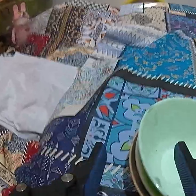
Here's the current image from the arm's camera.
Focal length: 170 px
closest between the patchwork-covered table near x=168, y=60 and the folded white cloth near x=17, y=92: the patchwork-covered table
Euclidean the folded white cloth near x=17, y=92–the patchwork-covered table near x=168, y=60: 0.460 m
depth to pixel x=83, y=157: 0.206 m
pixel x=24, y=14 vs pixel x=184, y=80 farther: pixel x=24, y=14
estimated depth of pixel x=69, y=98: 0.362 m
pixel x=3, y=138 vs pixel x=88, y=25 nearer: pixel x=3, y=138
pixel x=144, y=9 depth value: 0.710 m
